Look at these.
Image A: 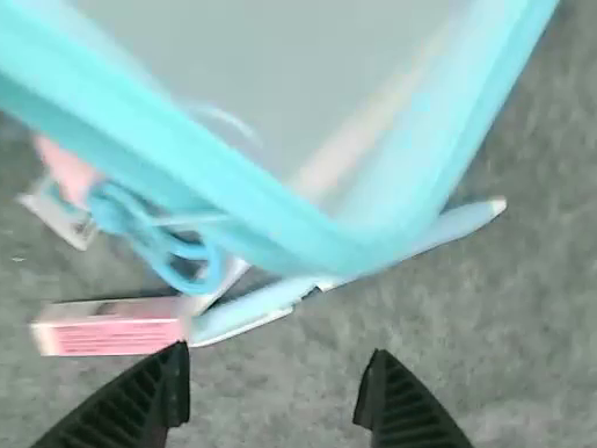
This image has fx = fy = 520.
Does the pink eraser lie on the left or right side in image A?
Left.
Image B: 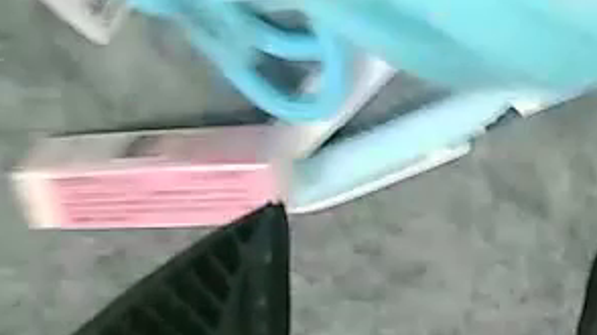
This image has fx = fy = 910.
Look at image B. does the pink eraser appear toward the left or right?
Left.
